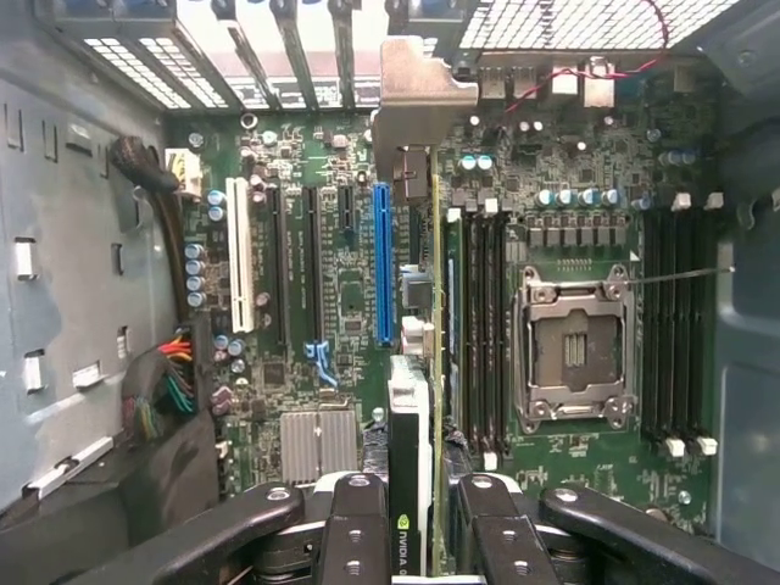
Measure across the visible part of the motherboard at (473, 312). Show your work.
Physical span ~ 30.6 cm
Edges: (212, 327), (713, 300)
Span in the image = sqrt((713 - 212)**2 + (327 - 300)**2) = 502 px
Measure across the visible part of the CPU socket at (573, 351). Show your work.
Physical span ~ 8.4 cm
Edges: (571, 282), (575, 418)
Span in the image = sqrt((575 - 571)**2 + (418 - 282)**2) = 136 px
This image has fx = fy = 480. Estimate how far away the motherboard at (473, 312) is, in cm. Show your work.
Distance = focal length * physical span / span in the image = 480 * 30.6 / 502 = 29.3 cm
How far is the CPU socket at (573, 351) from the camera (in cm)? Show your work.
Distance = focal length * physical span / span in the image = 480 * 8.4 / 136 = 29.6 cm
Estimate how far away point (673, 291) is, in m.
0.294
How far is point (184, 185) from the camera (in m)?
0.253
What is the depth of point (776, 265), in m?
0.257
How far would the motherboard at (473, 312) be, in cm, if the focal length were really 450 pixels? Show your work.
Distance = focal length * physical span / span in the image = 450 * 30.6 / 502 = 27.4 cm
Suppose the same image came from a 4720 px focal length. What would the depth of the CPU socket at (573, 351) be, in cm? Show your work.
Distance = focal length * physical span / span in the image = 4720 * 8.4 / 136 = 291.5 cm
